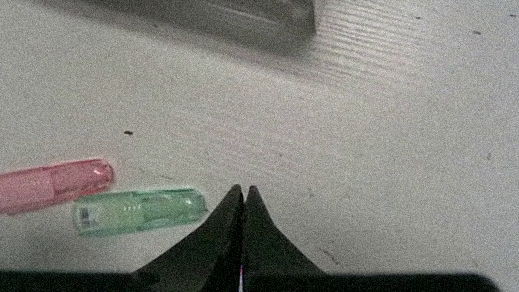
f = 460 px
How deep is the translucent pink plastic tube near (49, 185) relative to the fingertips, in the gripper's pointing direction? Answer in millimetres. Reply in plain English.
The approach depth from the fingertips to the translucent pink plastic tube near (49, 185) is about 83 mm.

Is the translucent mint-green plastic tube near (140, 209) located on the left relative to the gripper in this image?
Yes.

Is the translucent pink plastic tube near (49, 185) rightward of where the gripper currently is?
No.

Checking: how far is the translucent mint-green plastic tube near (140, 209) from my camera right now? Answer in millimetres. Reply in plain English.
The range from the camera to the translucent mint-green plastic tube near (140, 209) is 286 mm.

